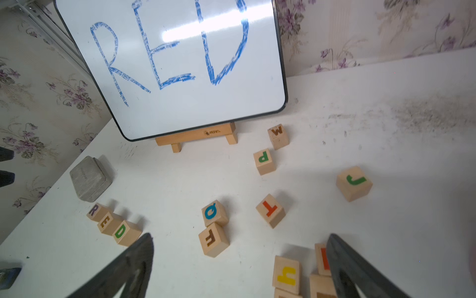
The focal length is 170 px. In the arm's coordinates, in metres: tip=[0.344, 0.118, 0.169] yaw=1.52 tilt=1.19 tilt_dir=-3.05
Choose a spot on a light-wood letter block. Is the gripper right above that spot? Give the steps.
Light-wood letter block: pixel (270, 208)
Where the gripper would land: (280, 272)
Error right in the picture ≈ -0.003 m
Error up in the picture ≈ 0.069 m
Picture right, in the arm's axes = (cos(yaw), sin(yaw)) = (cos(1.52), sin(1.52)) = (0.051, 0.999)
Picture up, in the arm's axes = (-sin(yaw), cos(yaw)) = (-0.999, 0.051)
Move = error right × picture right + error up × picture up = -0.003 × (0.051, 0.999) + 0.069 × (-0.999, 0.051) = (-0.069, 0.001) m
New position = tip + move = (0.344, 0.118) + (-0.069, 0.001) = (0.275, 0.119) m
Distance to move = √((-0.069)² + 0.001²) = 0.069 m
Lined up (within 0.02 m)? 0.069 ≥ 0.02, so no
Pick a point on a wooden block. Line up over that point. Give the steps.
Wooden block: pixel (214, 241)
Where the gripper would land: (280, 272)
Error right in the picture ≈ -0.087 m
Error up in the picture ≈ 0.035 m
Picture right, in the arm's axes = (cos(yaw), sin(yaw)) = (cos(1.52), sin(1.52)) = (0.051, 0.999)
Picture up, in the arm's axes = (-sin(yaw), cos(yaw)) = (-0.999, 0.051)
Move = error right × picture right + error up × picture up = -0.087 × (0.051, 0.999) + 0.035 × (-0.999, 0.051) = (-0.039, -0.085) m
New position = tip + move = (0.344, 0.118) + (-0.039, -0.085) = (0.305, 0.033) m
Distance to move = √((-0.039)² + (-0.085)²) = 0.094 m
Lined up to begin with (within 0.02 m)? 0.094 ≥ 0.02, so no
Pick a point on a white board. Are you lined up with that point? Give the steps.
White board: pixel (184, 61)
Where the gripper would land: (280, 272)
Error right in the picture ≈ -0.112 m
Error up in the picture ≈ 0.292 m
Picture right, in the arm's axes = (cos(yaw), sin(yaw)) = (cos(1.52), sin(1.52)) = (0.051, 0.999)
Picture up, in the arm's axes = (-sin(yaw), cos(yaw)) = (-0.999, 0.051)
Move = error right × picture right + error up × picture up = -0.112 × (0.051, 0.999) + 0.292 × (-0.999, 0.051) = (-0.297, -0.097) m
New position = tip + move = (0.344, 0.118) + (-0.297, -0.097) = (0.047, 0.021) m
Distance to move = √((-0.297)² + (-0.097)²) = 0.312 m
Lined up (within 0.02 m)? 0.312 ≥ 0.02, so no
